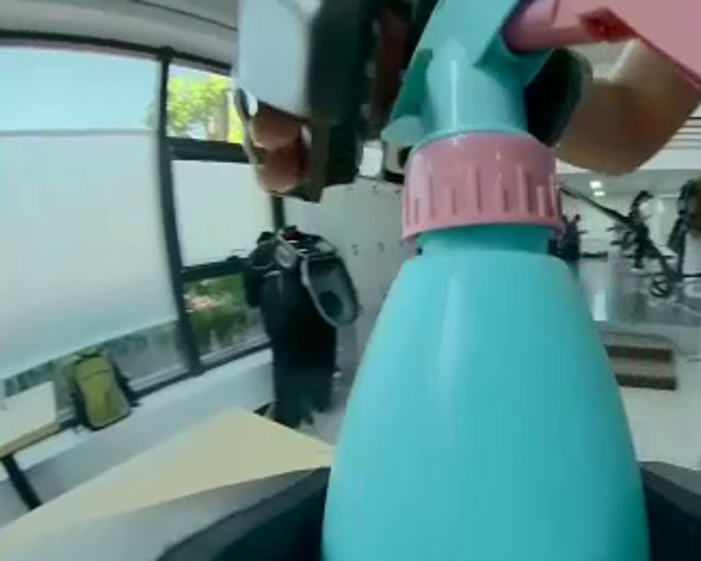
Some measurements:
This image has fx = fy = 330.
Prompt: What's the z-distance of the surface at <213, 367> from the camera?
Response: approximately 2.46 metres

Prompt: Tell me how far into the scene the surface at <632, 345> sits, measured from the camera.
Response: approximately 1.81 metres

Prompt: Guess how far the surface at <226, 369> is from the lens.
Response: approximately 2.40 metres

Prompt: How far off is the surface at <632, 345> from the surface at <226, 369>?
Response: approximately 3.06 metres

